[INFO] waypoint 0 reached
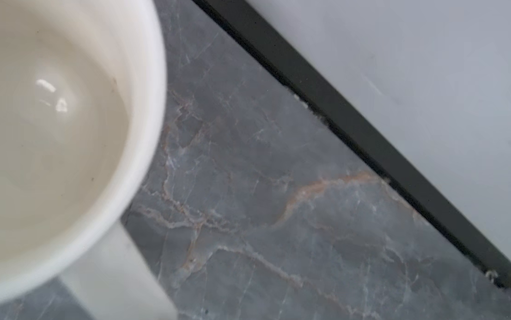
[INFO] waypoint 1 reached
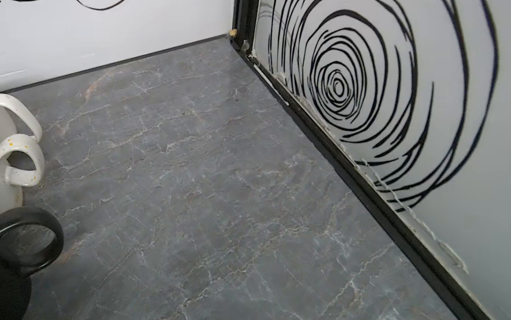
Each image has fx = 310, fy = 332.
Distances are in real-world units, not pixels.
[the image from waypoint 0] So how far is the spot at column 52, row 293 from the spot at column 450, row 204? 29.4 cm
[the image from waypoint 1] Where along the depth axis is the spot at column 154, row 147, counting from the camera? 34.4 cm
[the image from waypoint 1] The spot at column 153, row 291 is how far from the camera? 24.5 cm
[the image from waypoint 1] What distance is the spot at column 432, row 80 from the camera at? 32.0 cm
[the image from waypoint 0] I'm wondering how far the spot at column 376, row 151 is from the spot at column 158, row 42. 21.8 cm
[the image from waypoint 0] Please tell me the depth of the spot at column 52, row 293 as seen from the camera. 11.5 cm
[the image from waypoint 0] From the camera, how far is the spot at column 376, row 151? 25.2 cm
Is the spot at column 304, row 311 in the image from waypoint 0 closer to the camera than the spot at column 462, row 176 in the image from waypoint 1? yes
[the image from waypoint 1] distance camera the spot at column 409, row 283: 29.0 cm
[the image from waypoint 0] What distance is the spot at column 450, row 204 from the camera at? 29.4 cm
